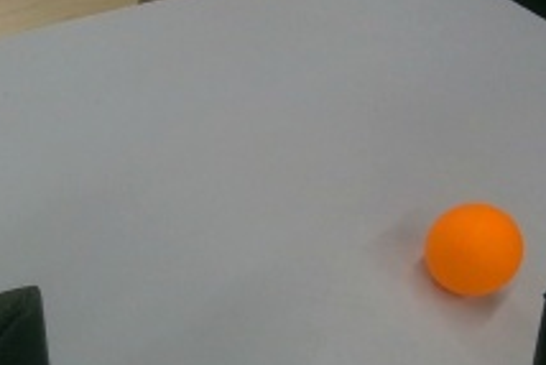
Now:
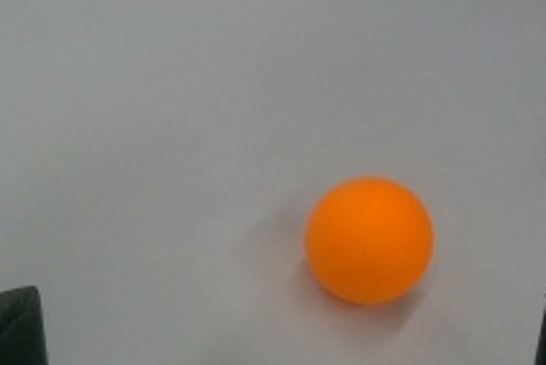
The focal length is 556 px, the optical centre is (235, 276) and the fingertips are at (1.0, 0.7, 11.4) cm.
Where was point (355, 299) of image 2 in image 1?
[460, 291]
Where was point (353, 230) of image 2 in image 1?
[467, 240]
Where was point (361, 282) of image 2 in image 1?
[469, 277]
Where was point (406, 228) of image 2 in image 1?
[504, 241]
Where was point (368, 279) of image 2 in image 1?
[475, 275]
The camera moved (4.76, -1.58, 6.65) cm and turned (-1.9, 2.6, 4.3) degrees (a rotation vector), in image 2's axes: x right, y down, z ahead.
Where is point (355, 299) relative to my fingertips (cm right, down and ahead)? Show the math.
In image 1: (460, 291)
Lens distortion: small
With the camera's turn undone = (460, 291) rotated by (1.9, -2.6, -4.3) degrees = (431, 257)
Parallax in x = 431 − 355 = 76 px
Pixels from centre = 431 − 235 = 196 px
Depth = (focal length × move right − pixels from centre × move ahead) ÷ parallax = (556 × 4.76 − 196 × 6.65) ÷ 76 = (2646.56 − 1303.4) ÷ 76 = 1343.16 ÷ 76 = 17.7 cm
Right of the camera = (x − centre x) × depth ÷ focal length = (355 − 235) × 17.7 ÷ 556 = 3.8 cm
Down from the camera = (y − centre y) × depth ÷ focal length = (299 − 276) × 17.7 ÷ 556 = 0.7 cm
From the fingertips = (right, down, depth) − fingertips = (3.8, 0.7, 17.7) − (1.0, 0.7, 11.4) = (2.8, 0.0, 6.3) cm
If I closed now, would that point be between the fingertips? no
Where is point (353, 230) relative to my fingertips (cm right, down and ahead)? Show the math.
In image 1: (467, 240)
Lens distortion: small
With the camera's turn undone = (467, 240) rotated by (1.9, -2.6, -4.3) degrees = (435, 206)
Parallax in x = 435 − 353 = 82 px
Pixels from centre = 435 − 235 = 200 px
Depth = (focal length × move right − pixels from centre × move ahead) ÷ parallax = (556 × 4.76 − 200 × 6.65) ÷ 82 = (2646.56 − 1330) ÷ 82 = 1316.56 ÷ 82 = 16.1 cm
Right of the camera = (x − centre x) × depth ÷ focal length = (353 − 235) × 16.1 ÷ 556 = 3.4 cm
Down from the camera = (y − centre y) × depth ÷ focal length = (230 − 276) × 16.1 ÷ 556 = -1.3 cm
From the fingertips = (right, down, depth) − fingertips = (3.4, -1.3, 16.1) − (1.0, 0.7, 11.4) = (2.4, -2.0, 4.7) cm
If I closed now, would that point be between the fingertips? no
